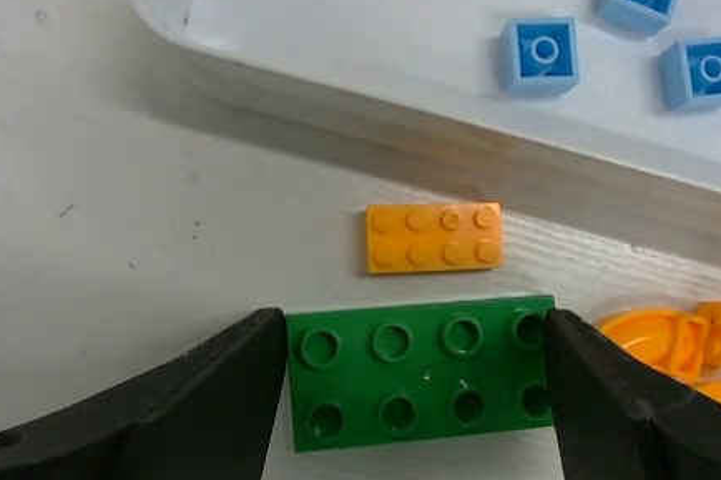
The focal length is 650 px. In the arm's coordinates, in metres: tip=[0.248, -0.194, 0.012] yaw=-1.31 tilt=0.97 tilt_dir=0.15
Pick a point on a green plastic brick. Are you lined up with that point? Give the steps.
Green plastic brick: pixel (439, 369)
Going straight down, the gripper lands at: (423, 324)
Gap right in the image ~ 0.003 m
Gap up in the image ~ -0.010 m
Image right, in the arm's axes = (cos(yaw), sin(yaw)) = (cos(-1.31), sin(-1.31)) = (0.258, -0.966)
Image up, in the arm's axes = (-sin(yaw), cos(yaw)) = (0.966, 0.258)
Move = gap right * image right + gap up * image up = 0.003 * (0.258, -0.966) + (-0.010) * (0.966, 0.258) = (-0.009, -0.005) m
Target = tip + move = (0.248, -0.194) + (-0.009, -0.005) = (0.239, -0.199) m
Distance to move = sqrt((-0.009)**2 + (-0.005)**2) = 0.010 m
Lined up (within 0.02 m)? 0.010 < 0.02, so yes
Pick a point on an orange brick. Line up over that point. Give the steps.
Orange brick: pixel (454, 236)
Going straight down, the gripper lands at: (423, 324)
Gap right in the image ~ 0.007 m
Gap up in the image ~ 0.020 m
Image right, in the arm's axes = (cos(yaw), sin(yaw)) = (cos(-1.31), sin(-1.31)) = (0.258, -0.966)
Image up, in the arm's axes = (-sin(yaw), cos(yaw)) = (0.966, 0.258)
Move = gap right * image right + gap up * image up = 0.007 * (0.258, -0.966) + 0.020 * (0.966, 0.258) = (0.021, -0.002) m
Target = tip + move = (0.248, -0.194) + (0.021, -0.002) = (0.269, -0.196) m
Distance to move = sqrt(0.021**2 + (-0.002)**2) = 0.021 m
Lined up to begin with (within 0.02 m)? 0.021 >= 0.02, so no
